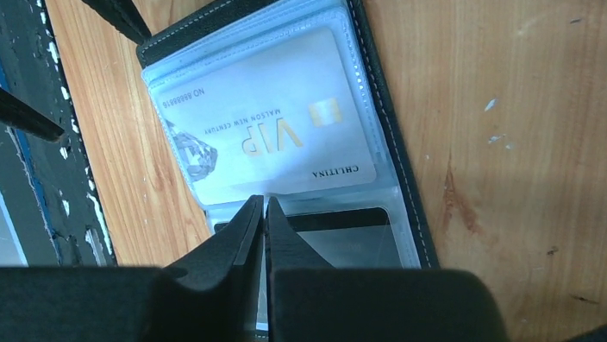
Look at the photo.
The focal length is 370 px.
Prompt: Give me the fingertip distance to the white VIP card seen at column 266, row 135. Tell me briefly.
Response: 2.8 centimetres in a straight line.

